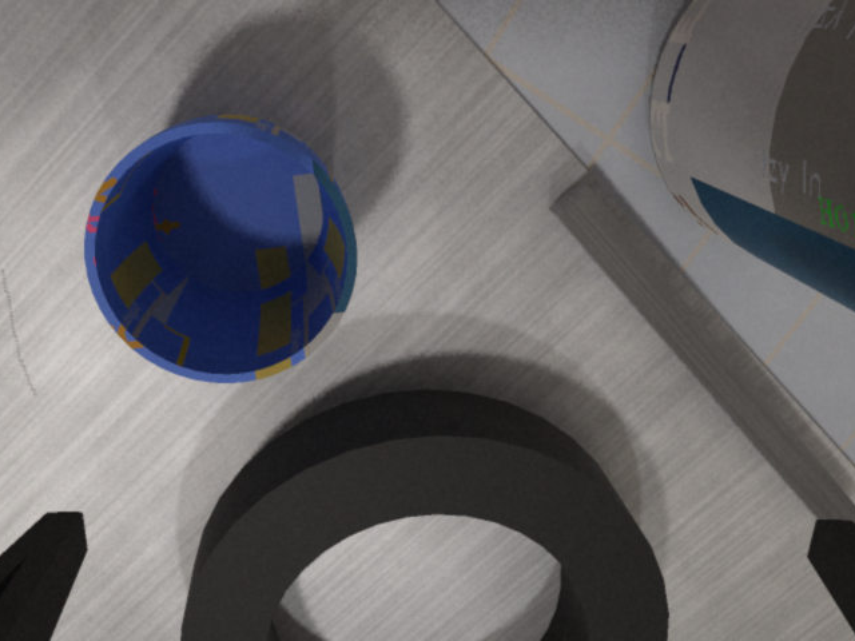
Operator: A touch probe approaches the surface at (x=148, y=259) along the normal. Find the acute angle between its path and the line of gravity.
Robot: about 82°
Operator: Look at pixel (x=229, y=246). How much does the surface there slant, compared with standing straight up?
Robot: about 90°
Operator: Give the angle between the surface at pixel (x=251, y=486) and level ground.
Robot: about 90°
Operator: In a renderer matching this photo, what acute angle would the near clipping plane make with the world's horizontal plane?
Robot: about 21°
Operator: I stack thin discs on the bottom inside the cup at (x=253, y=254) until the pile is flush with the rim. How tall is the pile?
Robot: about 0.038 m
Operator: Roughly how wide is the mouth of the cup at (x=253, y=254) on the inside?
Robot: about 0.043 m
